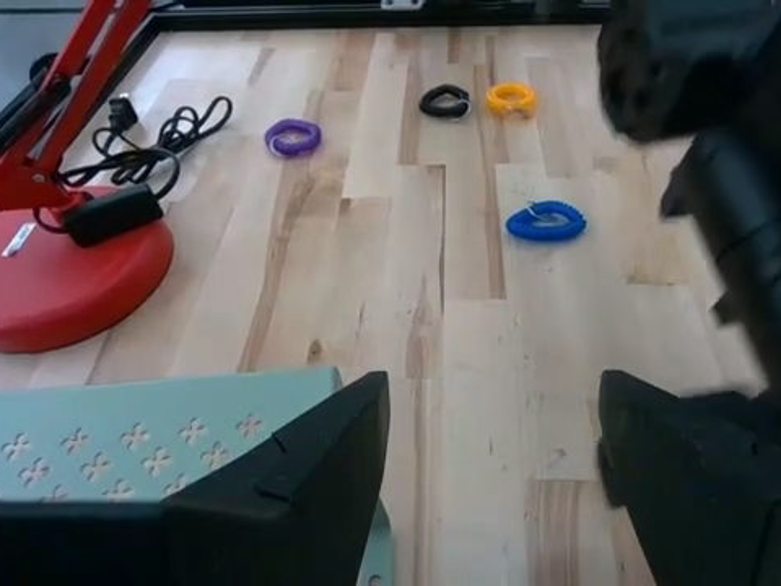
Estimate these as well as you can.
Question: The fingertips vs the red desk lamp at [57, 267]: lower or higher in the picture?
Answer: lower

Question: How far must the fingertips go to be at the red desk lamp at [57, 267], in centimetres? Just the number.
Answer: 38.0

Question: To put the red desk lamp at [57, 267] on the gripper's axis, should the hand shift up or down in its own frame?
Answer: down

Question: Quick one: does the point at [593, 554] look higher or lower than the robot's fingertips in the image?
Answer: lower

